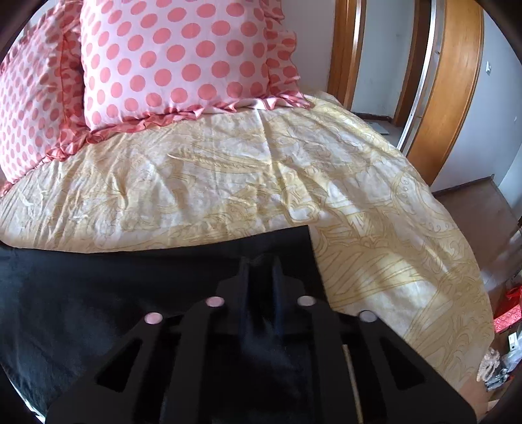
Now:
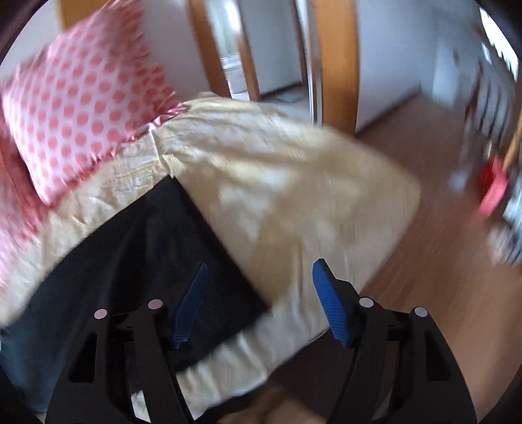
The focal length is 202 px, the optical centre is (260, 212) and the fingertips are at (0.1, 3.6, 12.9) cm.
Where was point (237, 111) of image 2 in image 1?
[379, 150]
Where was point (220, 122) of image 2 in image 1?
[358, 154]
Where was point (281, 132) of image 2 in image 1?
[428, 218]
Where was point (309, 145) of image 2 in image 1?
[454, 260]
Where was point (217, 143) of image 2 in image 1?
[358, 189]
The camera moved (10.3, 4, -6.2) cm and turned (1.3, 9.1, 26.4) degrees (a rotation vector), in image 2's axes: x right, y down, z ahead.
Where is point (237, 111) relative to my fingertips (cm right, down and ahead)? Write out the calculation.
In image 1: (379, 150)
Lens distortion: too large to triangulate
Depth: about 29.1 cm
Right of the camera: about -3.5 cm
Down from the camera: about -16.0 cm
Offset = (right, down, depth) - fingertips = (-3.5, -16.0, 29.1) - (0.1, 3.6, 12.9) = (-3.6, -19.6, 16.2) cm
Between the fingers? no
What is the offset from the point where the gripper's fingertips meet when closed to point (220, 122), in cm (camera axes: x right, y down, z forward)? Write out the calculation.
In image 1: (358, 154)
Lens distortion: too large to triangulate
Depth: about 28.4 cm
Right of the camera: about -6.1 cm
Down from the camera: about -13.9 cm
Offset = (right, down, depth) - fingertips = (-6.1, -13.9, 28.4) - (0.1, 3.6, 12.9) = (-6.2, -17.5, 15.5) cm
Between the fingers? no
